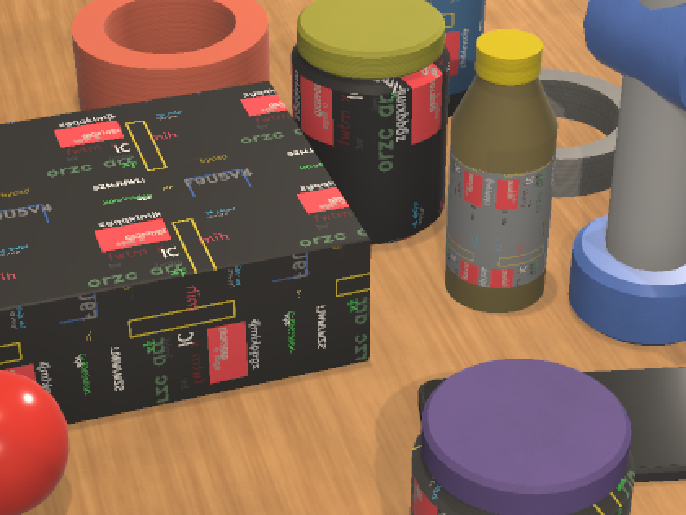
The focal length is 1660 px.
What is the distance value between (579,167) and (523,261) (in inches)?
4.39

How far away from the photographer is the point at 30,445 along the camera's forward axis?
0.658 meters

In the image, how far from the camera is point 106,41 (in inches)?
36.99

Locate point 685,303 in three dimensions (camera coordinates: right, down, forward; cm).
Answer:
(15.9, 2.2, 76.7)

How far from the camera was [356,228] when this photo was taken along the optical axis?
0.742 meters

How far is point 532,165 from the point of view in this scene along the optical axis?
2.498ft

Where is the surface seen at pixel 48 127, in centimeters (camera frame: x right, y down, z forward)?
(-14.5, -6.4, 81.7)

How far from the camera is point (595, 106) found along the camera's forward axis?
94.7 centimetres

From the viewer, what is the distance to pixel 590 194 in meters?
0.895

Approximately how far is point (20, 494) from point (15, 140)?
212 millimetres

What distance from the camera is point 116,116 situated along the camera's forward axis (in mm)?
826

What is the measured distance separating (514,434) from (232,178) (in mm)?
252

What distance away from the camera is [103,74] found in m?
0.926
